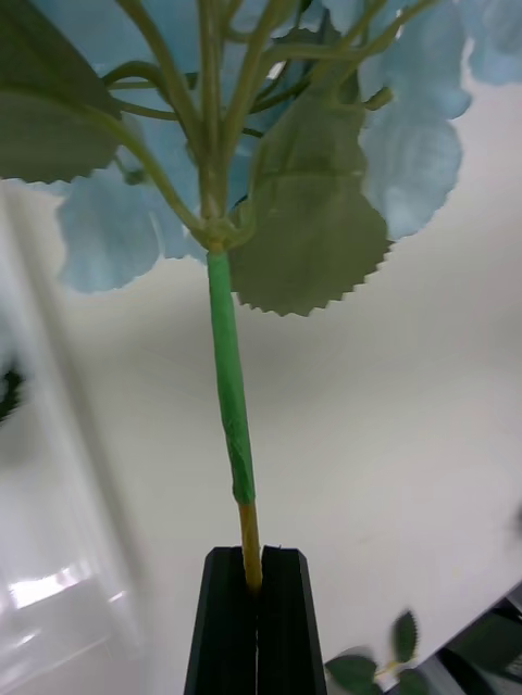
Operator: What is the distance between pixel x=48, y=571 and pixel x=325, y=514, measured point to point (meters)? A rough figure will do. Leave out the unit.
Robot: 0.22
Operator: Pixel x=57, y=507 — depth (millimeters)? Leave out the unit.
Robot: 286
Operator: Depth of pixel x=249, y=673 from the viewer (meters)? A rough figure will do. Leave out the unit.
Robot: 0.08
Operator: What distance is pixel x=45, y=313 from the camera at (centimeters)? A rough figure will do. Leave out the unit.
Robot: 28
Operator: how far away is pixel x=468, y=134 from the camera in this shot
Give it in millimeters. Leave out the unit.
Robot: 422
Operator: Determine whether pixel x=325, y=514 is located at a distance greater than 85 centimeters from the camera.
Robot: No
